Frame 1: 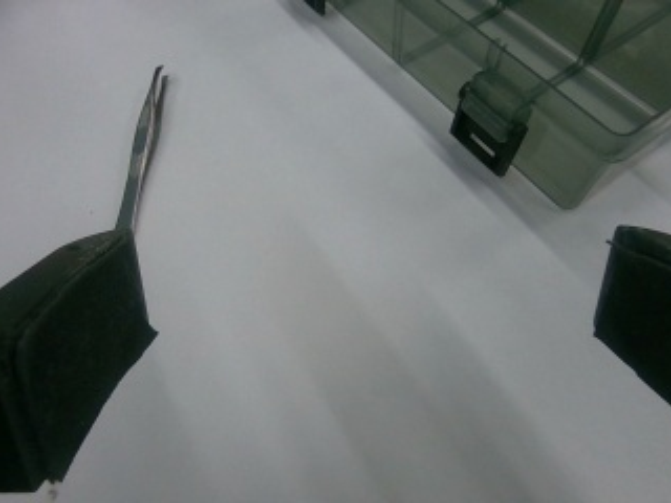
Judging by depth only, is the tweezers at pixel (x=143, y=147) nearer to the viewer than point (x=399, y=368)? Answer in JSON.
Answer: {"value": false}
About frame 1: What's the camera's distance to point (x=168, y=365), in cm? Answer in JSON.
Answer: {"value_cm": 14.5}
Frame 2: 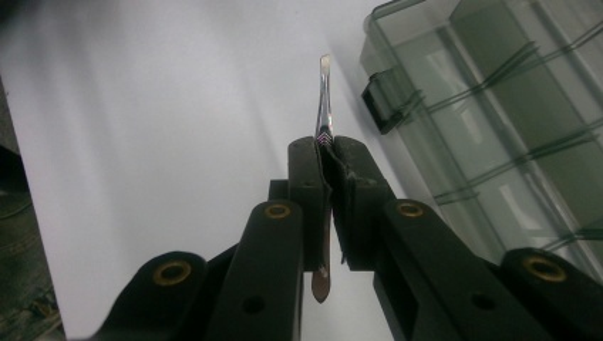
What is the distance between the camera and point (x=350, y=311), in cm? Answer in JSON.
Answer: {"value_cm": 16.0}
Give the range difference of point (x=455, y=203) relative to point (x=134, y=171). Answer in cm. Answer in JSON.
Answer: {"value_cm": -3.0}
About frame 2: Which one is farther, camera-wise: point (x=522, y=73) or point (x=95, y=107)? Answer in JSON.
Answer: {"value": "point (x=95, y=107)"}
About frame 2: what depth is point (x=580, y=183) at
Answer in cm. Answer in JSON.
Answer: {"value_cm": 15.3}
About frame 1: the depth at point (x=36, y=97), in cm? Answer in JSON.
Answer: {"value_cm": 20.6}
